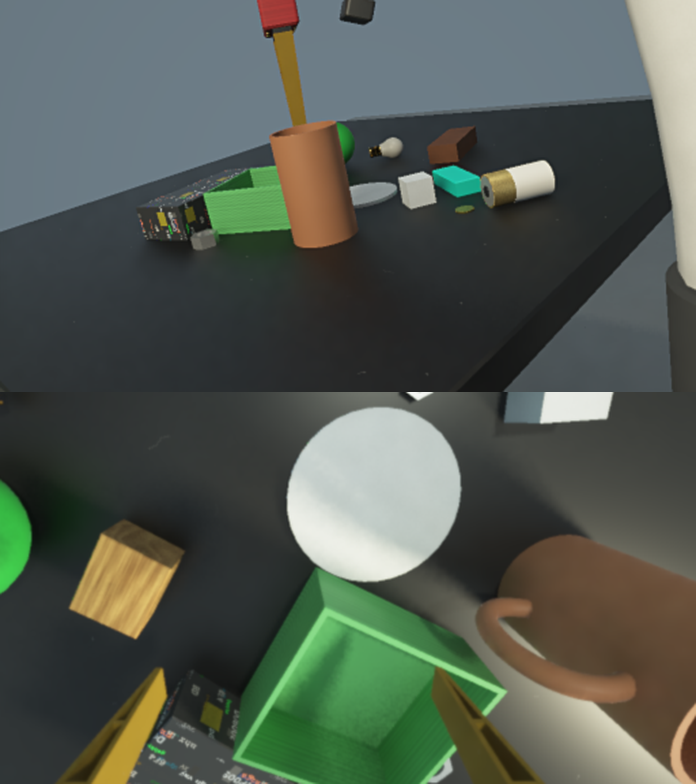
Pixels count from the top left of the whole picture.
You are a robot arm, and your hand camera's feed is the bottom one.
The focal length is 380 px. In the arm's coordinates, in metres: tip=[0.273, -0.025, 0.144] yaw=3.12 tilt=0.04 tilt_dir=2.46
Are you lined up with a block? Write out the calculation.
Block: at (126, 578)
Where the gripper would land: (292, 589)
Error right in the image: about -0.080 m
Error up in the image: about 0.021 m
Image right, in the arm's axes = (cos(yaw), sin(yaw)) = (cos(3.12), sin(3.12)) = (-1.000, 0.022)
Image up, in the arm's axes = (-sin(yaw), cos(yaw)) = (-0.022, -1.000)
Move = error right * image right + error up * image up = -0.080 * (-1.000, 0.022) + 0.021 * (-0.022, -1.000) = (0.080, -0.023) m
Target = tip + move = (0.273, -0.025) + (0.080, -0.023) = (0.353, -0.048) m
Length of the move = sqrt(0.080^2 + (-0.023)^2) = 0.083 m
Lined up (within 0.02 m)? 0.083 >= 0.02, so no
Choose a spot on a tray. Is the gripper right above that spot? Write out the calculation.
Tray: at (355, 697)
Where the gripper would land: (292, 589)
Error right in the image: about 0.040 m
Error up in the image: about -0.076 m
Image right, in the arm's axes = (cos(yaw), sin(yaw)) = (cos(3.12), sin(3.12)) = (-1.000, 0.022)
Image up, in the arm's axes = (-sin(yaw), cos(yaw)) = (-0.022, -1.000)
Move = error right * image right + error up * image up = 0.040 * (-1.000, 0.022) + (-0.076) * (-0.022, -1.000) = (-0.038, 0.077) m
Target = tip + move = (0.273, -0.025) + (-0.038, 0.077) = (0.235, 0.052) m
Length of the move = sqrt((-0.038)^2 + 0.077^2) = 0.086 m
Lined up (within 0.02 m)? 0.086 >= 0.02, so no
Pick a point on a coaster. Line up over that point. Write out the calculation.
Coaster: at (373, 493)
Where the gripper would land: (292, 589)
Error right in the image: about 0.043 m
Error up in the image: about 0.056 m
Image right, in the arm's axes = (cos(yaw), sin(yaw)) = (cos(3.12), sin(3.12)) = (-1.000, 0.022)
Image up, in the arm's axes = (-sin(yaw), cos(yaw)) = (-0.022, -1.000)
Move = error right * image right + error up * image up = 0.043 * (-1.000, 0.022) + 0.056 * (-0.022, -1.000) = (-0.044, -0.055) m
Target = tip + move = (0.273, -0.025) + (-0.044, -0.055) = (0.229, -0.080) m
Length of the move = sqrt((-0.044)^2 + (-0.055)^2) = 0.070 m
Lined up to begin with (within 0.02 m)? 0.070 >= 0.02, so no
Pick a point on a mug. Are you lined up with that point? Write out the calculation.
Mug: at (617, 636)
Where the gripper would land: (292, 589)
Error right in the image: about 0.125 m
Error up in the image: about 0.013 m (measured in the arm's xy plane; from this camera angle, the point appears below the landing spot)
Image right, in the arm's axes = (cos(yaw), sin(yaw)) = (cos(3.12), sin(3.12)) = (-1.000, 0.022)
Image up, in the arm's axes = (-sin(yaw), cos(yaw)) = (-0.022, -1.000)
Move = error right * image right + error up * image up = 0.125 * (-1.000, 0.022) + 0.013 * (-0.022, -1.000) = (-0.125, -0.010) m
Target = tip + move = (0.273, -0.025) + (-0.125, -0.010) = (0.148, -0.035) m
Length of the move = sqrt((-0.125)^2 + (-0.010)^2) = 0.125 m
Lined up (within 0.02 m)? 0.125 >= 0.02, so no
